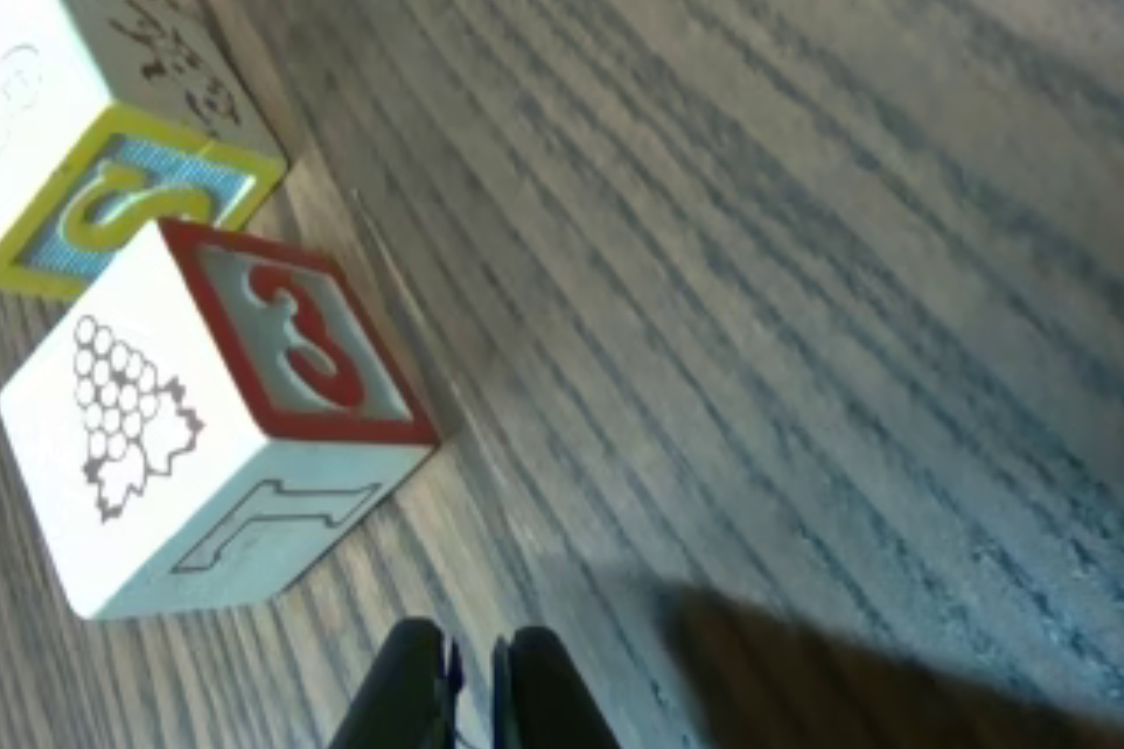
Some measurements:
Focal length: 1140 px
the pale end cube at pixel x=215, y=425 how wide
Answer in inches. Approx. 1.7 inches
